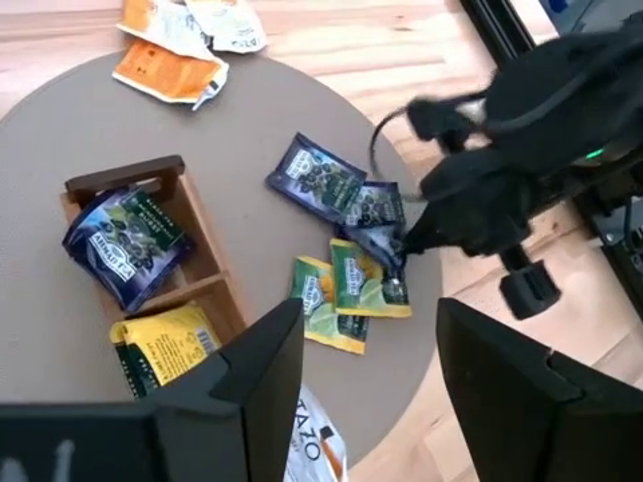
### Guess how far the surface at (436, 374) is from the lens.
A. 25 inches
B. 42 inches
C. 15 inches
C.

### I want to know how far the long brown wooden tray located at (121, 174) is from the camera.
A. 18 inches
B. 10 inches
B.

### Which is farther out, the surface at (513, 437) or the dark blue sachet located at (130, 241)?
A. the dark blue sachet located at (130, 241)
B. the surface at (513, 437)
A.

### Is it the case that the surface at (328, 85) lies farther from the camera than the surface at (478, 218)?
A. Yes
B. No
A.

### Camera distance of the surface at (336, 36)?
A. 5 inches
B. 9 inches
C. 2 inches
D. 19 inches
D.

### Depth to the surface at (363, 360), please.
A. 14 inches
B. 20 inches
A.

